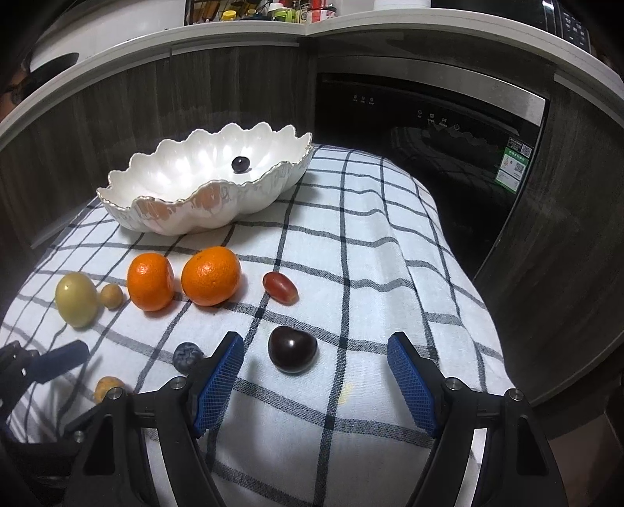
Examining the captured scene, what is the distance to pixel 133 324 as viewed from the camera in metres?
0.147

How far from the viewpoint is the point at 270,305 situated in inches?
6.78

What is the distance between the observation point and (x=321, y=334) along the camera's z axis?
0.154m

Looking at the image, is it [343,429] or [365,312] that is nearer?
[343,429]

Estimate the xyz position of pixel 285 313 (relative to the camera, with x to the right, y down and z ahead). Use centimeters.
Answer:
(-2.1, 3.2, 16.6)

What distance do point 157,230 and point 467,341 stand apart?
0.269 metres

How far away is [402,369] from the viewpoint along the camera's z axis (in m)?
0.088

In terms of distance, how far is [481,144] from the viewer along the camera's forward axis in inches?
11.49

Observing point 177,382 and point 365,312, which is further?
point 365,312

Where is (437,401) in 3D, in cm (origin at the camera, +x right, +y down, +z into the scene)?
(3.9, 4.3, 6.1)

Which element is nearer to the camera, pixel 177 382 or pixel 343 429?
pixel 177 382

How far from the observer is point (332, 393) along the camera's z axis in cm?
12.5

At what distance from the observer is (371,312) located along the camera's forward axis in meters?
0.166

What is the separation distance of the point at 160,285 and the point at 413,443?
18.6 cm

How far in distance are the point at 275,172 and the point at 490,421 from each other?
217 millimetres

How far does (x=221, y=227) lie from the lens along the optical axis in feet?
0.795

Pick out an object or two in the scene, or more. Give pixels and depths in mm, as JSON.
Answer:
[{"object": "checked cloth-covered worktop", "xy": [351, 273], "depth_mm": 195}, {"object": "dark glossy cherry", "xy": [291, 349], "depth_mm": 127}]

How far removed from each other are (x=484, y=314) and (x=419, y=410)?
0.150 meters
